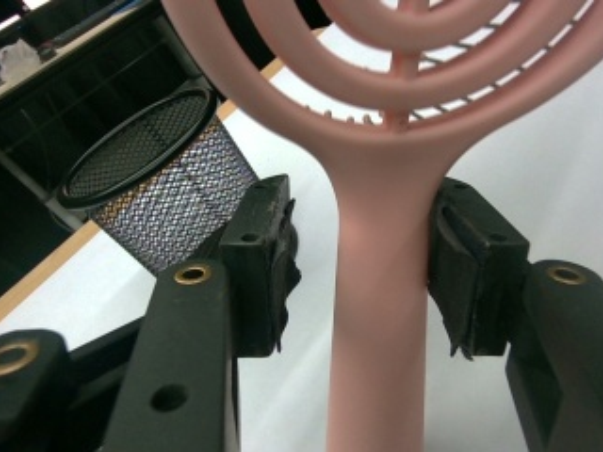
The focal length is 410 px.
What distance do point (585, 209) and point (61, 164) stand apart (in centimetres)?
182.1

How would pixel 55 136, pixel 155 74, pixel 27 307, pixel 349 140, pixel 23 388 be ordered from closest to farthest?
pixel 23 388 → pixel 349 140 → pixel 27 307 → pixel 55 136 → pixel 155 74

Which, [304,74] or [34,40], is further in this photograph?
[34,40]

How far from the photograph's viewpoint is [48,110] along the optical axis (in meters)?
1.613

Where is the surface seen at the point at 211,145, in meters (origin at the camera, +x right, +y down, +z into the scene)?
(-0.042, -0.038, 0.196)

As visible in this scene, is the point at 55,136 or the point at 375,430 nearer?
the point at 375,430

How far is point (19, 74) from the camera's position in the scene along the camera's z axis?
3.628 feet

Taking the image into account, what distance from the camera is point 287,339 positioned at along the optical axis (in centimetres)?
20.5

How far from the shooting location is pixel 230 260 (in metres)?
0.080

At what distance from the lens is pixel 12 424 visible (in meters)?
0.050

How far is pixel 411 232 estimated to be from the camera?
0.092m

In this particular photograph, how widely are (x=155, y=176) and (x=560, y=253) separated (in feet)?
0.584

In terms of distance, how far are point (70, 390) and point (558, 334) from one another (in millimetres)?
75

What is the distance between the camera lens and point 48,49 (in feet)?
3.875

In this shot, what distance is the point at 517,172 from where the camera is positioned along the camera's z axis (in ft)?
0.698

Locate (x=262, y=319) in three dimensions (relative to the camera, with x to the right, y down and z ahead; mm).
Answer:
(-8, 19, 83)

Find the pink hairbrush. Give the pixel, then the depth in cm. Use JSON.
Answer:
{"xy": [381, 189], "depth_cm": 8.7}

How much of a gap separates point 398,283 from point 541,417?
38 mm
